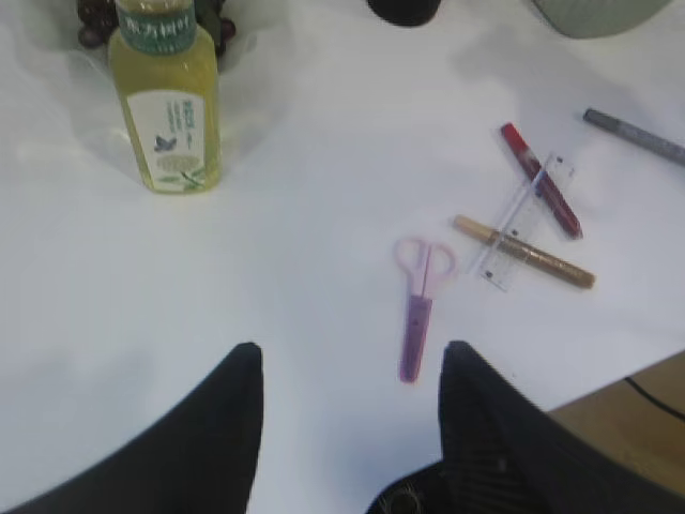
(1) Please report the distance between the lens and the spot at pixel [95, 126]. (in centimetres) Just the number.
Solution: 43.4
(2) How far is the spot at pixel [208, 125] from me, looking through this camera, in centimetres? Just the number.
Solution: 35.1
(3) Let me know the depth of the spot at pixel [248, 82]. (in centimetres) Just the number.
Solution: 48.3
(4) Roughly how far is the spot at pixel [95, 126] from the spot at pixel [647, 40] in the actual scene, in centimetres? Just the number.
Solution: 60.0
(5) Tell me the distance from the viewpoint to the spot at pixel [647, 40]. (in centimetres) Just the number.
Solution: 61.5
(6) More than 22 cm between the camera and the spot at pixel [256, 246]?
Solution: Yep.
